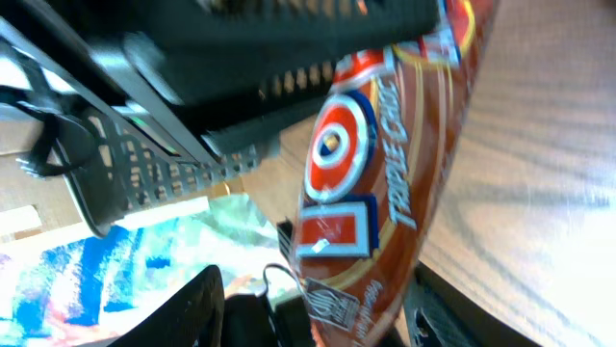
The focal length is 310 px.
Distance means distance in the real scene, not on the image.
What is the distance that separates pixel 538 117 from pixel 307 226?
0.129 m

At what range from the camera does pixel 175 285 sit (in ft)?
2.993

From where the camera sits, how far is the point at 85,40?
0.234ft

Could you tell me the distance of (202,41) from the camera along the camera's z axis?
69mm

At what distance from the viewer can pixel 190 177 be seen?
0.453 m

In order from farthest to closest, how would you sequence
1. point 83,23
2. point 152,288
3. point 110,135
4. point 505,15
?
point 152,288, point 110,135, point 505,15, point 83,23

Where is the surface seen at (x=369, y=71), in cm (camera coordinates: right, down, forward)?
(1.8, -2.8, 8.6)

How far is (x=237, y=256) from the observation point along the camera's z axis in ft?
3.165

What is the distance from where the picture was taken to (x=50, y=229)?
728 mm

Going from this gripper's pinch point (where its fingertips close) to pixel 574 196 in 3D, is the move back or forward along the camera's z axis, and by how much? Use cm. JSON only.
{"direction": "forward", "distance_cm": 4.3}

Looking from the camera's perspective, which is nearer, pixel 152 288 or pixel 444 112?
pixel 444 112

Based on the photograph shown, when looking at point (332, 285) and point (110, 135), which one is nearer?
point (332, 285)

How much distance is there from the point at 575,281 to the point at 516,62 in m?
0.107

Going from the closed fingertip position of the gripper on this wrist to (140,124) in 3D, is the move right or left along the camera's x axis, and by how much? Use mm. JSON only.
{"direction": "left", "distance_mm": 54}

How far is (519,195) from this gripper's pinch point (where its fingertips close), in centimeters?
13.1

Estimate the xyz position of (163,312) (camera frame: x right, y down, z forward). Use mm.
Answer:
(-31, 30, 67)

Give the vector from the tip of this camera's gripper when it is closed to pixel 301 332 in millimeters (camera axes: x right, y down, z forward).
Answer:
(-4, 149, 264)

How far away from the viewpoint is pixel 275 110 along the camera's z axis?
10.7 centimetres

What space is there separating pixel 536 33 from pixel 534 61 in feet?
0.039

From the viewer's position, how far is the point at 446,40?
0.082 m

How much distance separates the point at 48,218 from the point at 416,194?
2.960 feet

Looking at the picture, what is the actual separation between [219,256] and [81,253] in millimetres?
350

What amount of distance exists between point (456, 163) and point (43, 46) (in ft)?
0.647

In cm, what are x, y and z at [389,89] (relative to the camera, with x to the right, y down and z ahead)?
(2.2, -2.2, 8.2)

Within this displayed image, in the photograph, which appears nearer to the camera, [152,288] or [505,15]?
[505,15]

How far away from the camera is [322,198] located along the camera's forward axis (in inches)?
3.40

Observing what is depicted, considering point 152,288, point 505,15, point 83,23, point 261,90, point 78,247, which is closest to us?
point 83,23
